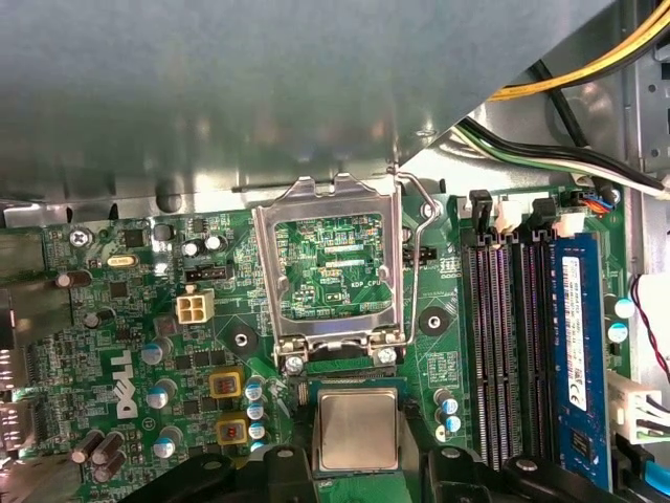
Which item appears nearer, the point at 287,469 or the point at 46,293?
the point at 287,469

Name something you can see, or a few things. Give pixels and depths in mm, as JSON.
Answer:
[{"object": "cpu", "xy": [358, 428], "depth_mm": 155}, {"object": "blue memory stick", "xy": [579, 345], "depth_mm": 143}]

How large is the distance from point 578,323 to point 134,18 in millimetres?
155

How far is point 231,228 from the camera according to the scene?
158 millimetres

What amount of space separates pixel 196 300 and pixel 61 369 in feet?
0.206

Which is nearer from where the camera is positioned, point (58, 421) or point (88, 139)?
point (88, 139)

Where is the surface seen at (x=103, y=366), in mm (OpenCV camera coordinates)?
(-90, 42, 158)

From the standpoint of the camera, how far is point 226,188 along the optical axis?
0.515 ft

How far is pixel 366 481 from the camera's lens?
6.47 inches

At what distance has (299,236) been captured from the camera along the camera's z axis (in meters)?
0.160

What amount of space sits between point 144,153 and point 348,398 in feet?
0.365

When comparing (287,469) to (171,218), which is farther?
(171,218)

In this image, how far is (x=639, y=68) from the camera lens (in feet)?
0.551

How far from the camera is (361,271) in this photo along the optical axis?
0.162 metres

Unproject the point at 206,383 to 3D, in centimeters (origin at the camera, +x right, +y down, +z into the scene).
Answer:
(-5.0, 4.9, 16.1)

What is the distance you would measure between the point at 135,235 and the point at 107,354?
0.156 feet

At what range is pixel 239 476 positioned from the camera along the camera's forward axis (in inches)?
4.00

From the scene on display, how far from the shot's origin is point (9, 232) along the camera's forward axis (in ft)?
0.460
